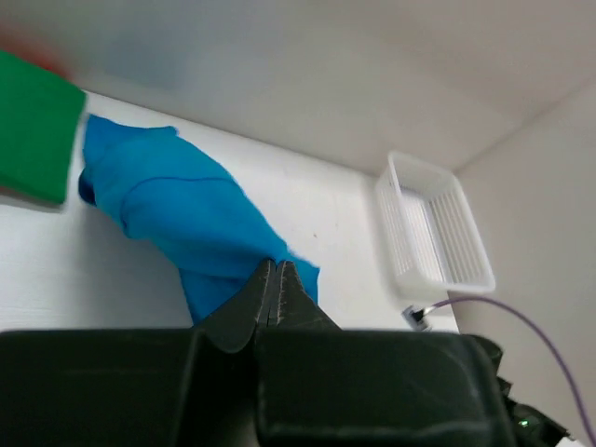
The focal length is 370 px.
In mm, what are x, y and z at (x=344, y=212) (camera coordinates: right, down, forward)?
(122, -33, 841)

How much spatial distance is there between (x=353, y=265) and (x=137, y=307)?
43.8 centimetres

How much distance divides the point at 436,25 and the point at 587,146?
15.38 inches

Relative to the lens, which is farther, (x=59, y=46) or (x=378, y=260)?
(x=378, y=260)

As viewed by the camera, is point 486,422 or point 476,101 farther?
point 476,101

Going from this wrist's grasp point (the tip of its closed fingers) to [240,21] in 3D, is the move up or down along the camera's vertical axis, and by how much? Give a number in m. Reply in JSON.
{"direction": "up", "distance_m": 0.330}

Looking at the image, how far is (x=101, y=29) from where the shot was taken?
1.815 feet

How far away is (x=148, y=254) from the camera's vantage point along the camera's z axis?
57.4 cm

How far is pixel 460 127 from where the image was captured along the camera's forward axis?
0.82 meters

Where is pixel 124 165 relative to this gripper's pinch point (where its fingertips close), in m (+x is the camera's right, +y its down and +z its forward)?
(-0.126, -0.065, 0.136)

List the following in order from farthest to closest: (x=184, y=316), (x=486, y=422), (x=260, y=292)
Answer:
(x=184, y=316), (x=260, y=292), (x=486, y=422)

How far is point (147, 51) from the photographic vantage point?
1.949 ft

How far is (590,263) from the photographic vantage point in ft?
2.18

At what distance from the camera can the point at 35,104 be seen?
54.6 centimetres

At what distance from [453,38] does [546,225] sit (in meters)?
0.42

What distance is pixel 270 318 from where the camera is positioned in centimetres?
8.7

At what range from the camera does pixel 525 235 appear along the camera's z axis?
0.78 metres

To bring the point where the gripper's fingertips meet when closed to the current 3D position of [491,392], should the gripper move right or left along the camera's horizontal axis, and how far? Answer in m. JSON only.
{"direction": "right", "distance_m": 0.022}

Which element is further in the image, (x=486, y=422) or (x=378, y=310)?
(x=378, y=310)

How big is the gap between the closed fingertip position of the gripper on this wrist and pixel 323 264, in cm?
60.1

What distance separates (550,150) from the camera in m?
0.75

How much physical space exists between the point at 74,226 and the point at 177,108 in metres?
0.31

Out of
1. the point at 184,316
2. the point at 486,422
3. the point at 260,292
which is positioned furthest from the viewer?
the point at 184,316

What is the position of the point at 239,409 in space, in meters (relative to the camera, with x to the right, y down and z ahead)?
(-0.009, 0.031, 0.062)

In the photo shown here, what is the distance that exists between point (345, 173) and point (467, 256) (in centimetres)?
35.7

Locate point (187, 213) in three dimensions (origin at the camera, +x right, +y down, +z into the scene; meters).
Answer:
(-0.065, -0.008, 0.232)

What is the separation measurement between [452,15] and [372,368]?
67.3cm
